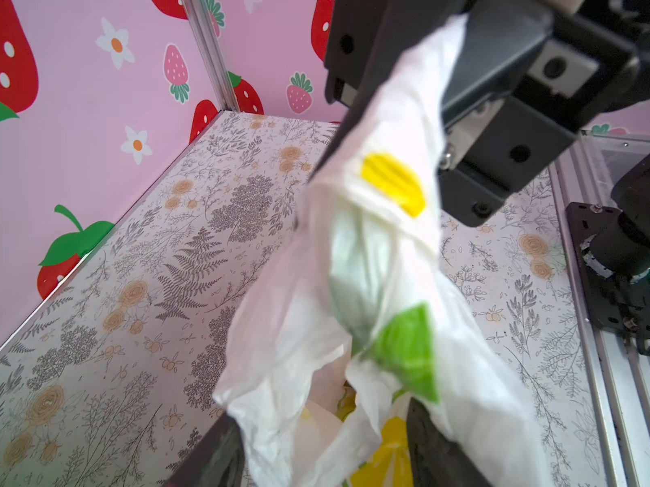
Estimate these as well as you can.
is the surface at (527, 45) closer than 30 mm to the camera no
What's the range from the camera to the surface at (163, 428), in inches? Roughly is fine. about 12 in
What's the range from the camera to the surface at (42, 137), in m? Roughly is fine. about 0.40 m
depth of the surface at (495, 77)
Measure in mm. about 74 mm
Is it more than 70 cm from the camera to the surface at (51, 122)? no
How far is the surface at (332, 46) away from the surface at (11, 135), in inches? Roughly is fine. about 19 in
